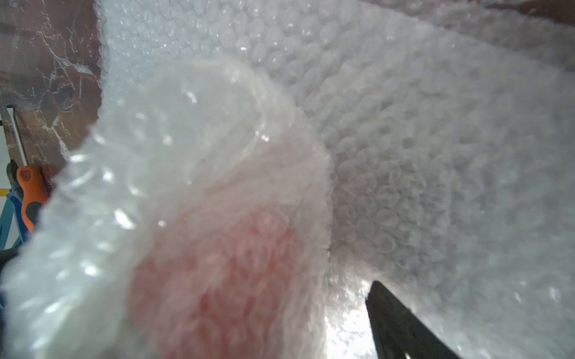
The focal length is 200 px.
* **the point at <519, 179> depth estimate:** 7.9 centimetres
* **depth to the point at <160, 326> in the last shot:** 6.8 centimetres
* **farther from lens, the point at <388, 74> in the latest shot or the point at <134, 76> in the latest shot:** The point at <134, 76> in the latest shot
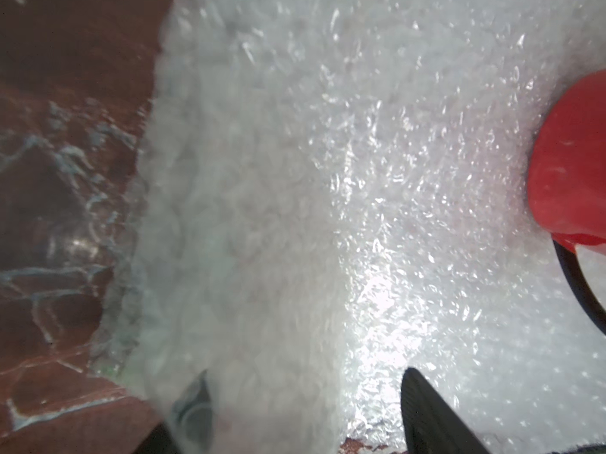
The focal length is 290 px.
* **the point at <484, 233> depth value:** 14.5 centimetres
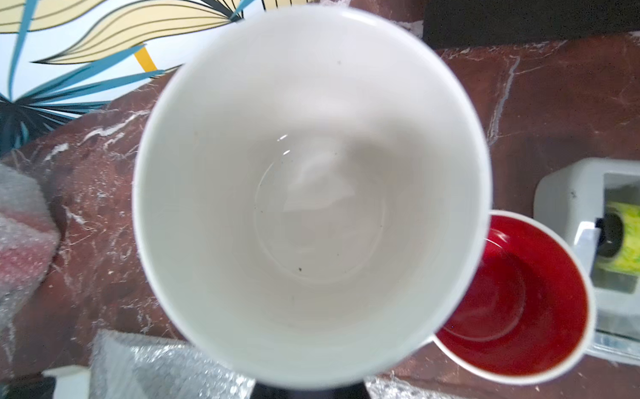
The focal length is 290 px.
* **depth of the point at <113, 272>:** 33.7 centimetres
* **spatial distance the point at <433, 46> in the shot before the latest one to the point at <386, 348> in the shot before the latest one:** 12.8 centimetres
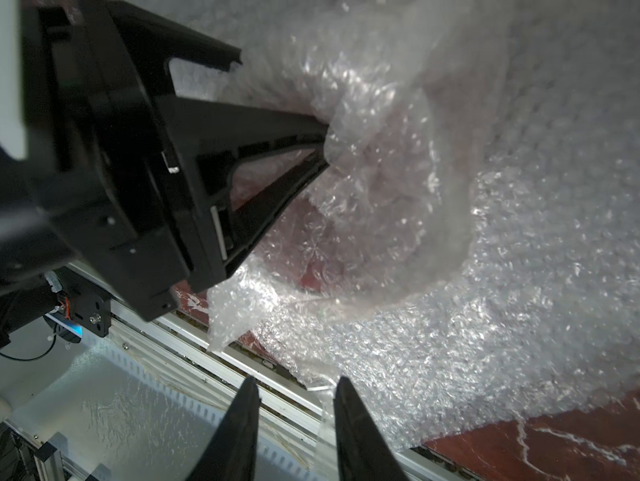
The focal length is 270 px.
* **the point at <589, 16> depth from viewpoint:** 13.8 centimetres
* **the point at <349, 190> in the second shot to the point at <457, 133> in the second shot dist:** 5.6 centimetres
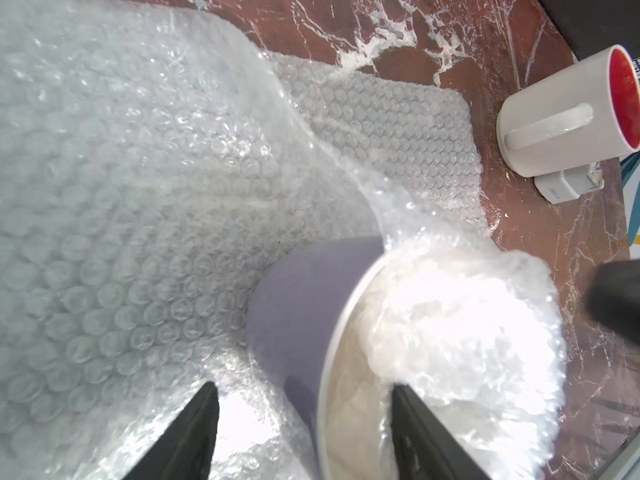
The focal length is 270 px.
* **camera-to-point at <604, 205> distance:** 43.9 centimetres
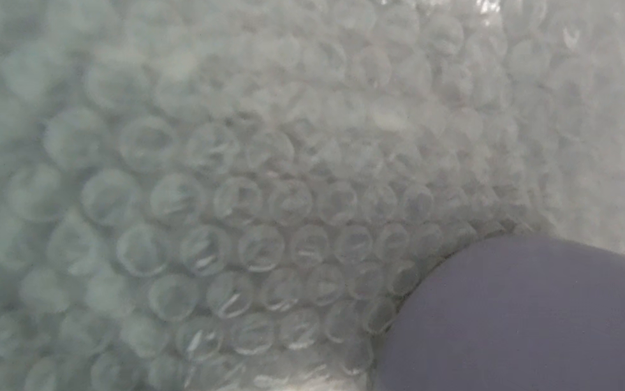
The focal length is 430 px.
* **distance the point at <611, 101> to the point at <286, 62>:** 9.7 centimetres
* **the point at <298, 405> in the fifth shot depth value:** 7.0 centimetres
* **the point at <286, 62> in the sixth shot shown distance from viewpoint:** 9.5 centimetres
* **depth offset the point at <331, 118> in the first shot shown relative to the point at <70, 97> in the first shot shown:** -12.3 centimetres
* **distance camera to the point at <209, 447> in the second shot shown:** 9.1 centimetres
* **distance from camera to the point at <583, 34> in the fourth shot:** 14.0 centimetres
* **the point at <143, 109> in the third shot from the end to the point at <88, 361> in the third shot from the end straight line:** 48.0 centimetres
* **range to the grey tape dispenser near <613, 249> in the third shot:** 17.9 centimetres
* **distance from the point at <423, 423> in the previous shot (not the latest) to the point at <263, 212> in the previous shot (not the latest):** 11.5 centimetres
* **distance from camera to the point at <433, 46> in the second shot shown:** 10.8 centimetres
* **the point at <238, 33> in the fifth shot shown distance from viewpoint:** 15.1 centimetres
